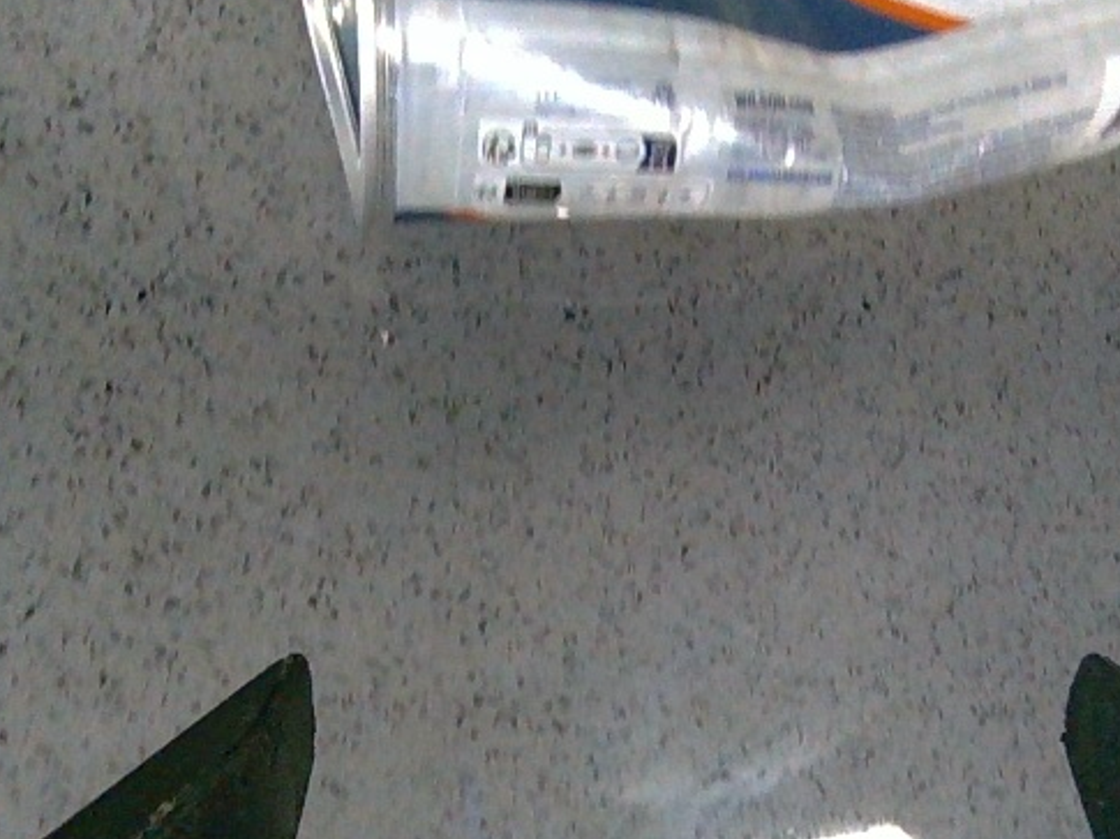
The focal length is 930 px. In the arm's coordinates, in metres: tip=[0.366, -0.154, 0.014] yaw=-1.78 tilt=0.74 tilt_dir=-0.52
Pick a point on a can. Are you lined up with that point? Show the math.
Can: pixel (518, 77)
Spot straight below the gripper: (492, 674)
Error right in the image ≈ -0.013 m (measured in the arm's xy plane; from this camera angle, the point appears right of the landing spot)
Error up in the image ≈ 0.098 m
Image right, in the arm's axes = (cos(yaw), sin(yaw)) = (cos(-1.78), sin(-1.78)) = (-0.208, -0.978)
Image up, in the arm's axes = (-sin(yaw), cos(yaw)) = (0.978, -0.208)
Move = error right * image right + error up * image up = -0.013 * (-0.208, -0.978) + 0.098 * (0.978, -0.208) = (0.099, -0.008) m
Goal = tip + move = (0.366, -0.154) + (0.099, -0.008) = (0.465, -0.162) m
Distance to move = sqrt(0.099^2 + (-0.008)^2) = 0.099 m
Lined up (within 0.02 m)? 0.099 >= 0.02, so no
